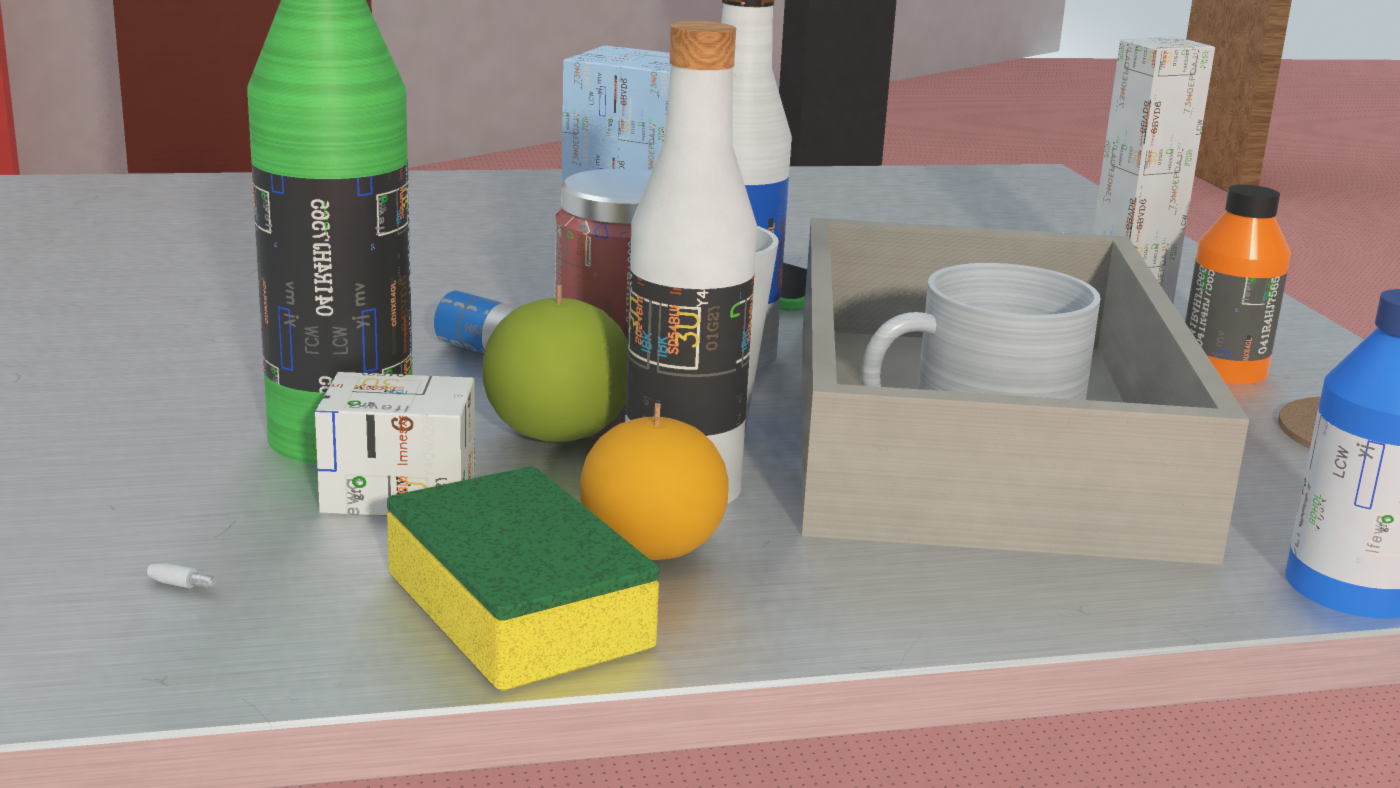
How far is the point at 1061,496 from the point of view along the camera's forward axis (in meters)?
0.763

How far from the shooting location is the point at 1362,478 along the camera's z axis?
2.329ft

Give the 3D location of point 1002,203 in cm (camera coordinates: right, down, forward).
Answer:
(25.7, -16.2, 137.8)

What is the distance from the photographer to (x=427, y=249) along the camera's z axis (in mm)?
1181

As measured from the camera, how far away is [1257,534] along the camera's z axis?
80.3cm

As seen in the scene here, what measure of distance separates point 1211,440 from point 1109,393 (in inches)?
8.61

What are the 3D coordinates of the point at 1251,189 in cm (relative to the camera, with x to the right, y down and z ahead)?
(33.5, -12.4, 98.4)

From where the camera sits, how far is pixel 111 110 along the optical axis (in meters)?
3.238

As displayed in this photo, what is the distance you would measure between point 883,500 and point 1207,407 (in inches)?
6.34

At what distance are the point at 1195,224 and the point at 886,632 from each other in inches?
125.38

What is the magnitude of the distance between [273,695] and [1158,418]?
1.338 ft

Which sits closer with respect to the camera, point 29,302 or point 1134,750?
point 29,302

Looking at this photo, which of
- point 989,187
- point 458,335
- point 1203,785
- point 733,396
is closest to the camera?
point 733,396

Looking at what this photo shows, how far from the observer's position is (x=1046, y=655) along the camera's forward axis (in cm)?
68.5

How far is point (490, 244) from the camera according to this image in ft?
3.935

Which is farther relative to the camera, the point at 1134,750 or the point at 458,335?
the point at 1134,750

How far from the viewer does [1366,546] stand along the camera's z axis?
2.356ft
